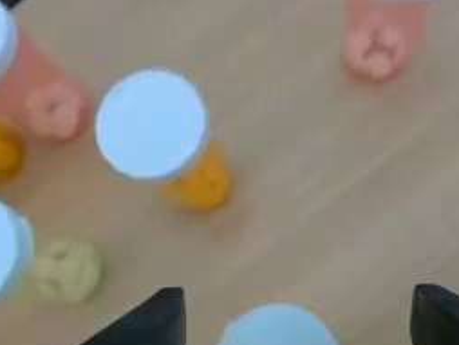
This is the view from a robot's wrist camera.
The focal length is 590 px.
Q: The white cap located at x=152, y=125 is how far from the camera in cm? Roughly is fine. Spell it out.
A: Fourteen centimetres.
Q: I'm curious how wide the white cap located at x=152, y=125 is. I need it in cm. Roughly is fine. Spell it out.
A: Three centimetres.
